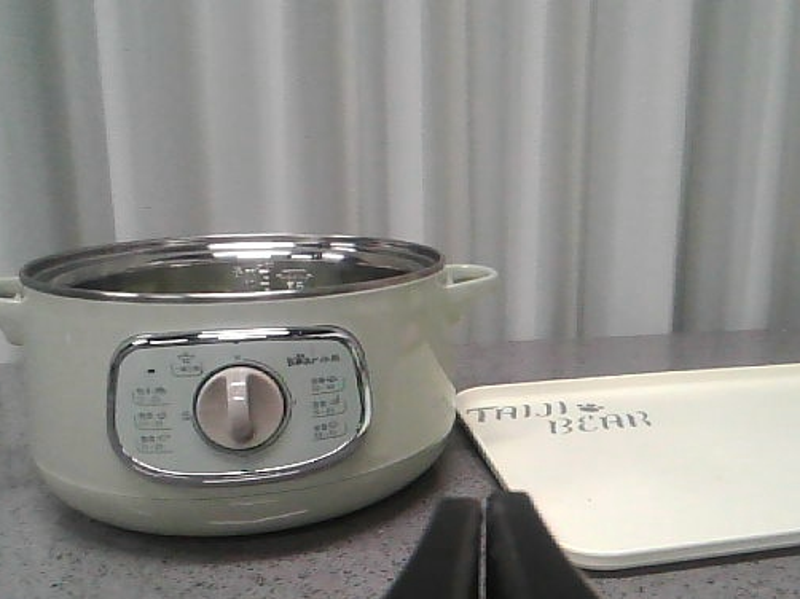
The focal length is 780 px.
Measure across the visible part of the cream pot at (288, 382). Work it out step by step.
Real size ≈ 22.0 cm
Opposite edges: (28, 391), (449, 377)
Size in the image = sqrt((449 - 28)^2 + (391 - 377)^2) = 421 px
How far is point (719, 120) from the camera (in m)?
0.844
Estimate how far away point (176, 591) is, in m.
0.369
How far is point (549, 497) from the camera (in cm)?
45.3
